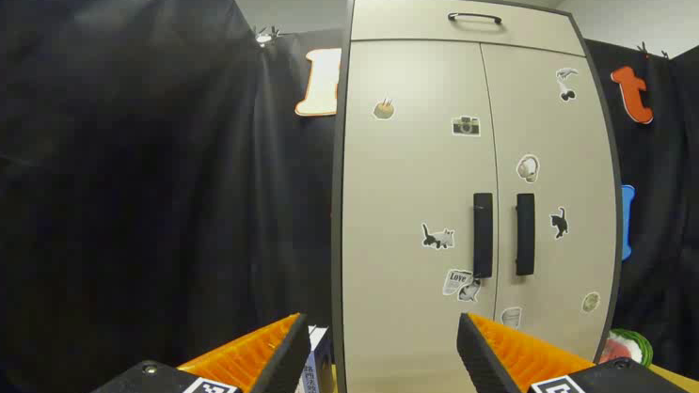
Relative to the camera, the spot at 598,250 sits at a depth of 37.7 centimeters.
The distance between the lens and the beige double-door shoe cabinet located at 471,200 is 42.9 centimeters.
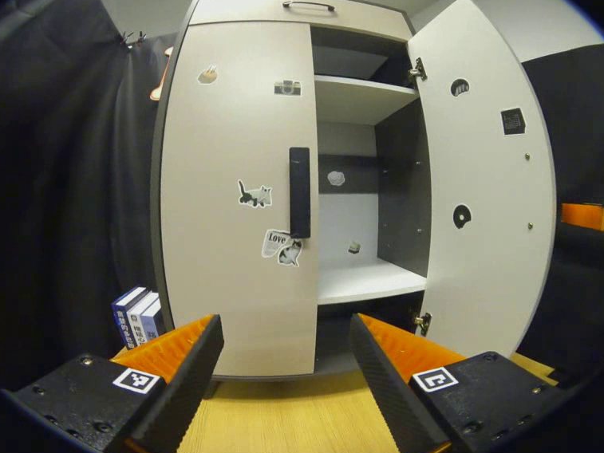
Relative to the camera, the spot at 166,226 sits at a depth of 35.0 centimeters.
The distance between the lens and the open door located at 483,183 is 30.3 centimeters.
